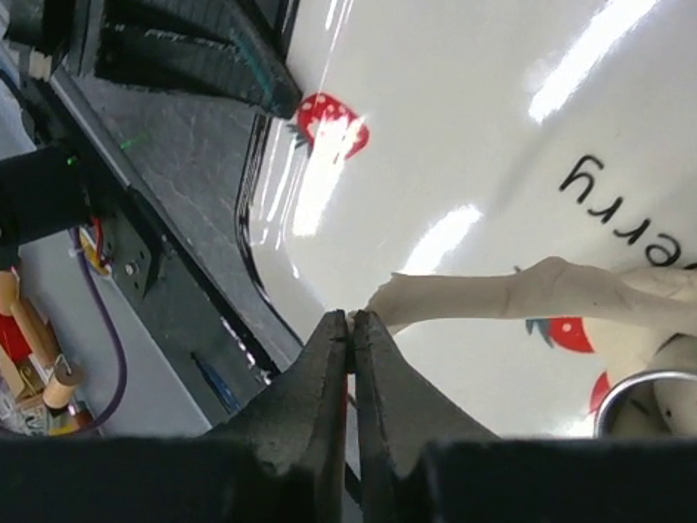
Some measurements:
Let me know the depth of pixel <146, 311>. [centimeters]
49.9 cm

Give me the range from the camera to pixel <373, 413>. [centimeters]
8.6 cm

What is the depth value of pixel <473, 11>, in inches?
7.7 in

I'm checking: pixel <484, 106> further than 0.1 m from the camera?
yes

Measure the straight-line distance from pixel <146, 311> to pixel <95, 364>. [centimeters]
21.3 cm

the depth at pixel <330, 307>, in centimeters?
31.4 cm

